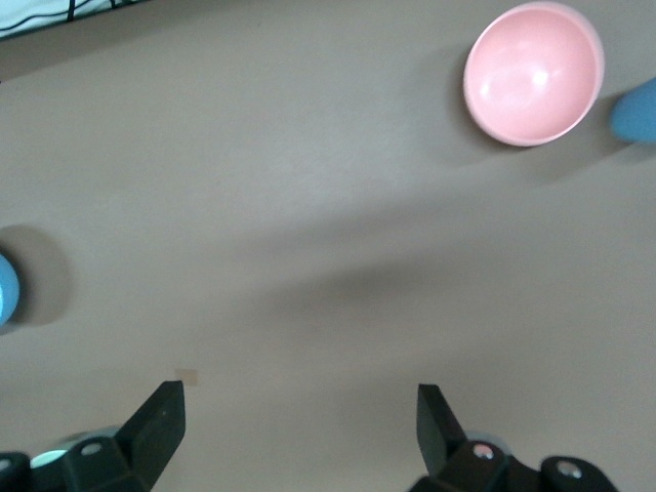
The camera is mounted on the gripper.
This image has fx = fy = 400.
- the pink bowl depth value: 17 inches
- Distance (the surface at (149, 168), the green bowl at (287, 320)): Not in view
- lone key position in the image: Lone key not visible
